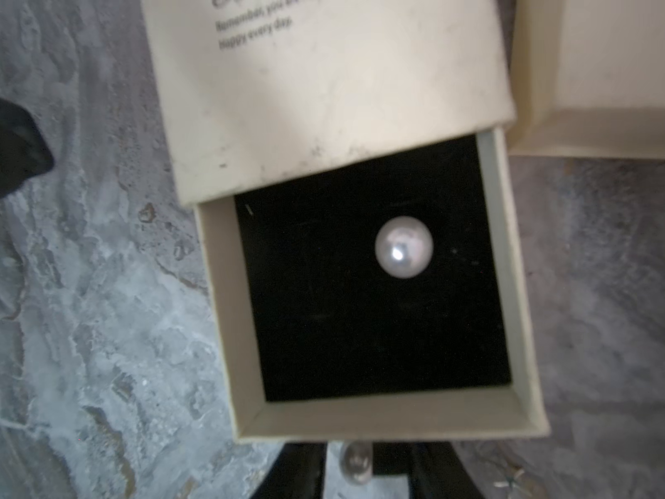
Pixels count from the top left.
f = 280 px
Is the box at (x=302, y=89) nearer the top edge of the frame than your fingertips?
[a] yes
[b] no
[a] yes

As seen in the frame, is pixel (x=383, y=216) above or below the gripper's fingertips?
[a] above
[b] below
[a] above

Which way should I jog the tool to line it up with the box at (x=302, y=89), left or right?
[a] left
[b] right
[a] left

